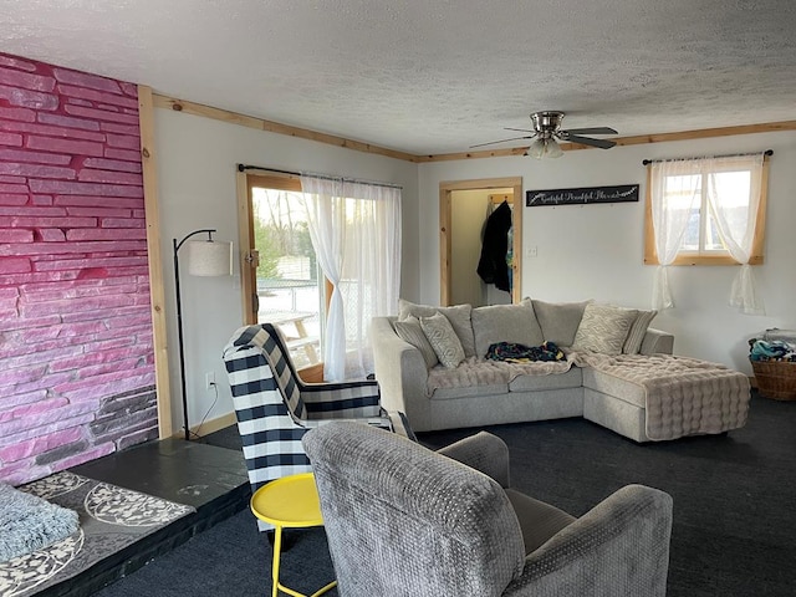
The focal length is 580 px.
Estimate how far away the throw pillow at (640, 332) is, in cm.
453.5
